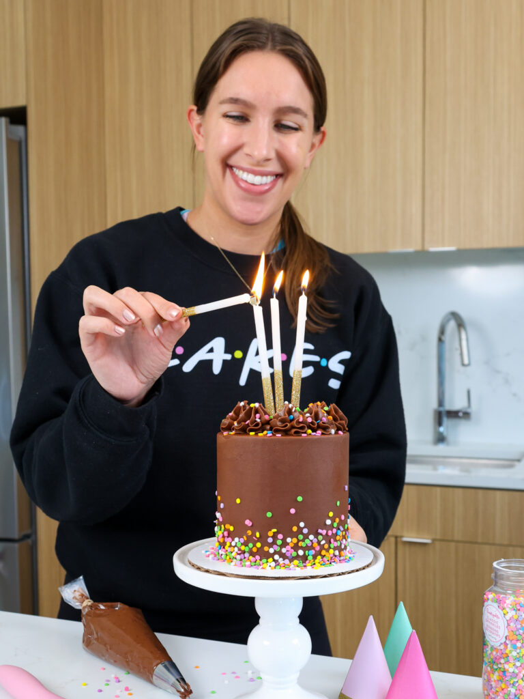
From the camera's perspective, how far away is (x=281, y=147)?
113 centimetres

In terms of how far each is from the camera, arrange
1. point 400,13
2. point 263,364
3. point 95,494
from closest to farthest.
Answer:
point 263,364, point 95,494, point 400,13

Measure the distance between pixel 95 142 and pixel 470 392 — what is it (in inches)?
63.7

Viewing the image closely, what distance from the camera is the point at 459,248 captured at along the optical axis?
2.38 meters

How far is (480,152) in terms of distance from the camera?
2334 millimetres

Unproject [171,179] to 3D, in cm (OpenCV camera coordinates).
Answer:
(-32, -61, 268)

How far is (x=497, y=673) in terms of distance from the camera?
29.5 inches

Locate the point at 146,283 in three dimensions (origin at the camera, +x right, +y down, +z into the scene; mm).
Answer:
(-185, -105, 1196)

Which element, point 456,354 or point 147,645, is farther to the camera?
point 456,354

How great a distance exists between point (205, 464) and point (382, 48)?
1.78m

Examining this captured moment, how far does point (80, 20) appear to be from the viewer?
103 inches

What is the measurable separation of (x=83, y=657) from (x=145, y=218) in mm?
700

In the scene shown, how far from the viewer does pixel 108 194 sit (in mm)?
2740

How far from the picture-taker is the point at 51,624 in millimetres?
1020

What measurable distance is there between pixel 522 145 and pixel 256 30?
1.40 metres

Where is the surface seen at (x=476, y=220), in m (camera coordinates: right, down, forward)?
(0.68, -0.41, 2.35)

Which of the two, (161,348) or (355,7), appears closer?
(161,348)

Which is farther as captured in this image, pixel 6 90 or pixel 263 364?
pixel 6 90

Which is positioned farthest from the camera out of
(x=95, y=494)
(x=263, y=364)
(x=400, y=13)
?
(x=400, y=13)

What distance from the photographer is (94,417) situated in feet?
2.71

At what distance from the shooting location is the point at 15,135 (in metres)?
2.44

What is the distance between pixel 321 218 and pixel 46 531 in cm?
138

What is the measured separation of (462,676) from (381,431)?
1.34 ft
